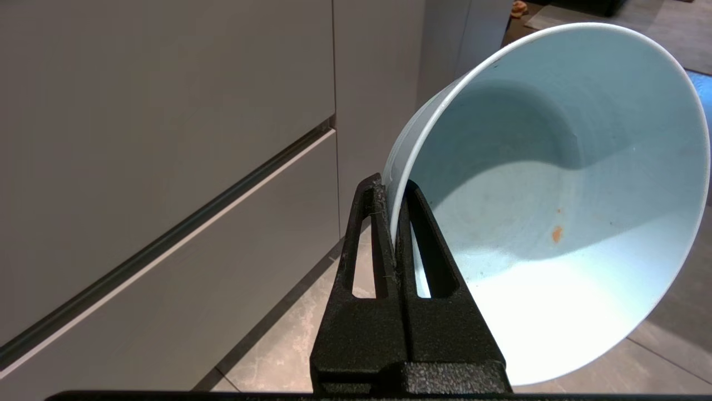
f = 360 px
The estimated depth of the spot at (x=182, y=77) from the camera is 347 mm.
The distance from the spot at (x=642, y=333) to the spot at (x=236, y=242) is 898 mm.
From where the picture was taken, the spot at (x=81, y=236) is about 338 mm away.
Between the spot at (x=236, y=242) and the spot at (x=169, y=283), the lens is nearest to the spot at (x=169, y=283).
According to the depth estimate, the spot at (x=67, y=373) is 391 mm from the camera.
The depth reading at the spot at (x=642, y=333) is 807 mm.
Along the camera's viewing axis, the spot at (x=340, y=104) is 583 mm out.
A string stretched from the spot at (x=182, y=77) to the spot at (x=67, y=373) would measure 339 mm.
